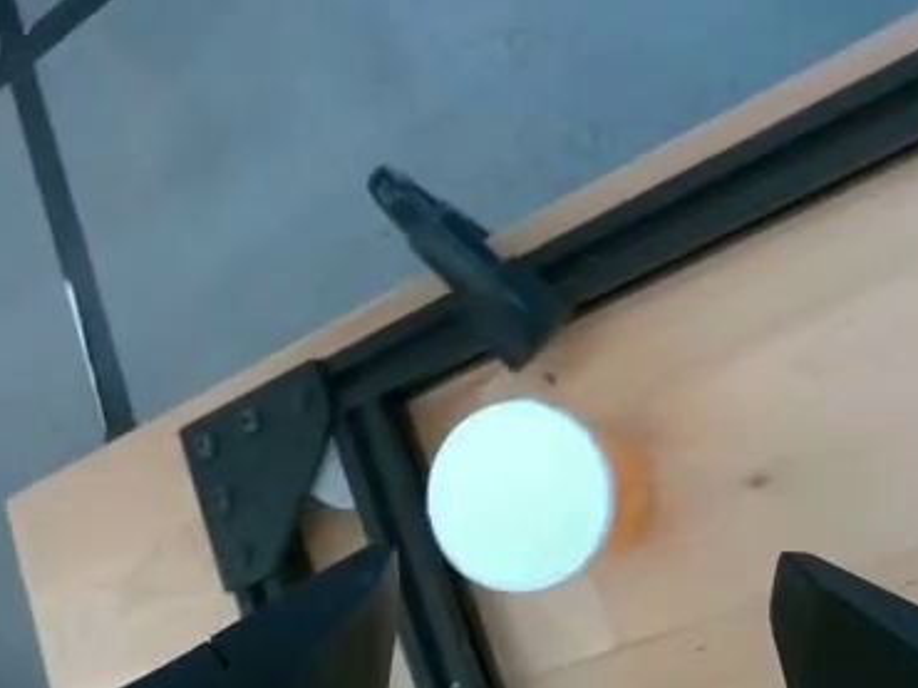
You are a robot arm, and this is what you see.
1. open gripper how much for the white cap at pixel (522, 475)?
1.8 inches
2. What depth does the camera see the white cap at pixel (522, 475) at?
7.5 inches
